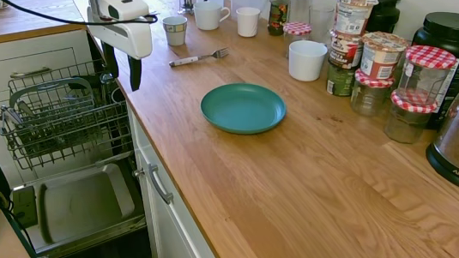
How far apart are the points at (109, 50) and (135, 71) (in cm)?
9.9
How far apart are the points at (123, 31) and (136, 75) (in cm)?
10.5
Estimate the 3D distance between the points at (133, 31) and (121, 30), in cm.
4.9
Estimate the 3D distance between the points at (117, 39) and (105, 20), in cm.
4.5
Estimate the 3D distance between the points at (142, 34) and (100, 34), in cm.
14.6
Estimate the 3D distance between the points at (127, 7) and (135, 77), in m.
0.161
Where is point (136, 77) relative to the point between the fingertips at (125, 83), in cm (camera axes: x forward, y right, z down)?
-5.1, 3.8, -1.1
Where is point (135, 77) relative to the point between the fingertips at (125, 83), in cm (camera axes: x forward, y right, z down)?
-5.3, 3.7, -1.1
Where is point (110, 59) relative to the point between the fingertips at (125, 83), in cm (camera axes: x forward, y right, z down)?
-0.8, -3.4, -5.5
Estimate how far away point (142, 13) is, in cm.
64.1
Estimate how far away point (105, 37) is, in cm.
72.4
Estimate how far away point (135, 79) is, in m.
0.732
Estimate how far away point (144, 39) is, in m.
0.653
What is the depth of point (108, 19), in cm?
67.2
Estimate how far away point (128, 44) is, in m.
0.665
